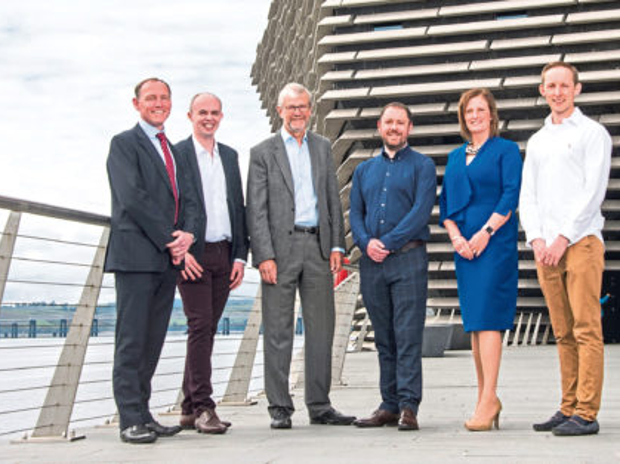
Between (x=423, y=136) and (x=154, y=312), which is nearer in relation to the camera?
(x=154, y=312)

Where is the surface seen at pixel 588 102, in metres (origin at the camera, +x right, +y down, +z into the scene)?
(6.89, -3.21, 25.48)

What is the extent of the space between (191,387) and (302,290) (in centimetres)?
81

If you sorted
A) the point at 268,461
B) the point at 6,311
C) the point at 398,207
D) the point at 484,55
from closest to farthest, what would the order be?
the point at 268,461
the point at 6,311
the point at 398,207
the point at 484,55

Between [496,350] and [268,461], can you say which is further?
[496,350]

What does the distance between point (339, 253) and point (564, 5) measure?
71.3 ft

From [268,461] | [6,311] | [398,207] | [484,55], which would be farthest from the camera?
[484,55]

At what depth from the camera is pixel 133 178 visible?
5113 mm

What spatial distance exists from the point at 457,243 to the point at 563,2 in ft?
71.6

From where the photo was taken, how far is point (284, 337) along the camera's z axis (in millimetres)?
5763

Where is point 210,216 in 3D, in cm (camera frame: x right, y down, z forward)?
(-53, -8, 563)

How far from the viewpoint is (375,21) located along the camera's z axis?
1092 inches

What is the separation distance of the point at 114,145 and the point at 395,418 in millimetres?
2099

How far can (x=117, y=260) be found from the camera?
16.6 feet

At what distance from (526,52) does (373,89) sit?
4.09 m

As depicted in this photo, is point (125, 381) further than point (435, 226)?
No

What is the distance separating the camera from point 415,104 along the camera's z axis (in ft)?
92.1

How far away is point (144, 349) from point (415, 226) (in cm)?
155

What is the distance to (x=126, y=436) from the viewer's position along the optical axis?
4929 mm

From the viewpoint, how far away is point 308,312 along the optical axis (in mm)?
5831

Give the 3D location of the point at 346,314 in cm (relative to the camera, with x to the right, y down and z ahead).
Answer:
(35, 78, 984)

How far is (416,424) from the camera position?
17.6ft

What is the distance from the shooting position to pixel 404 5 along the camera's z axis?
1099 inches
